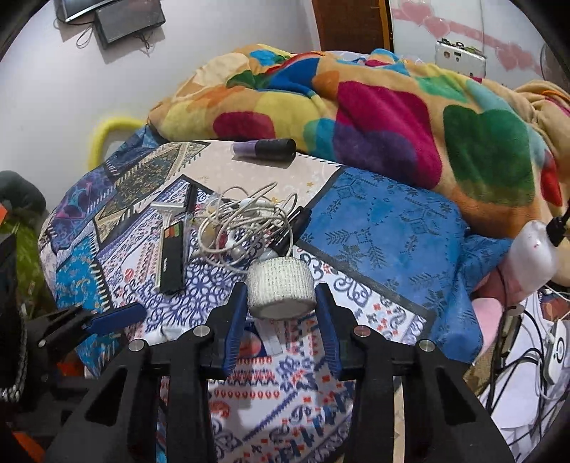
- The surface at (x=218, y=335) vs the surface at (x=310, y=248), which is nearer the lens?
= surface at (x=218, y=335)
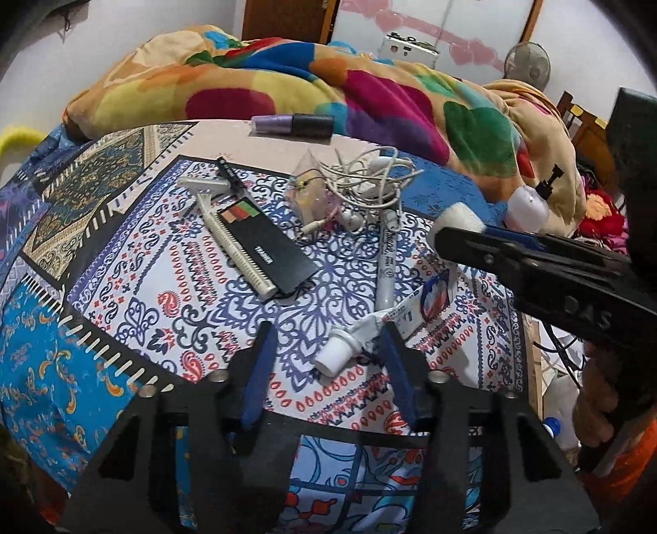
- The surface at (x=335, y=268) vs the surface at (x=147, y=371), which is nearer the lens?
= surface at (x=147, y=371)
